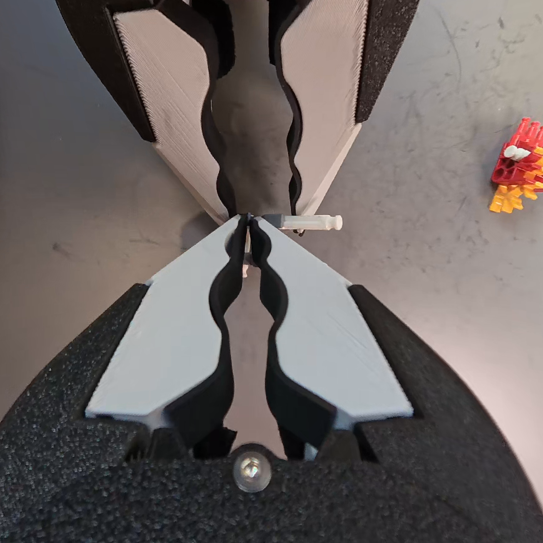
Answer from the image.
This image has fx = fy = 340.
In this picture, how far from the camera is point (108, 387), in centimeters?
About 6.7 centimetres.
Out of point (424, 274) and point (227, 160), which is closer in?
That's point (227, 160).
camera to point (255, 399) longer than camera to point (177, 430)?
yes
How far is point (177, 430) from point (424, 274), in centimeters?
17.7 centimetres or so.
